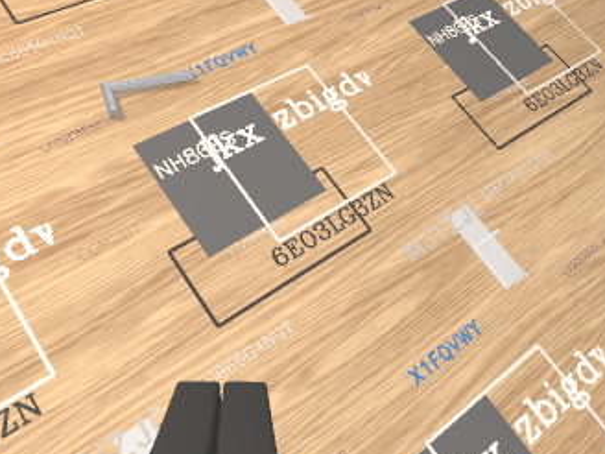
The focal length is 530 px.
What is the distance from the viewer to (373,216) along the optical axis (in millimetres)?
301

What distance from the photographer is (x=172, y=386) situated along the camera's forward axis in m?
0.237

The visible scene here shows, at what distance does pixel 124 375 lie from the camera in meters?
0.234

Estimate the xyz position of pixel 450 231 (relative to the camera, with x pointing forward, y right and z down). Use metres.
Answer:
(0.309, 0.085, 0.003)

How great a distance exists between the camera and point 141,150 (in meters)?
0.284

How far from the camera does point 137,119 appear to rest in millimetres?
292

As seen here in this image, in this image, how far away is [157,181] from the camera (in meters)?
0.279

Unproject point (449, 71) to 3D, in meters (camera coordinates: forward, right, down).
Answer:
(0.364, 0.097, -0.104)

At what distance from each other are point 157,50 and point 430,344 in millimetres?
229

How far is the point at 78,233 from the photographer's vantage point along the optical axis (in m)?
0.257

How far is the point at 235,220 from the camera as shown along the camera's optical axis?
28.0 cm

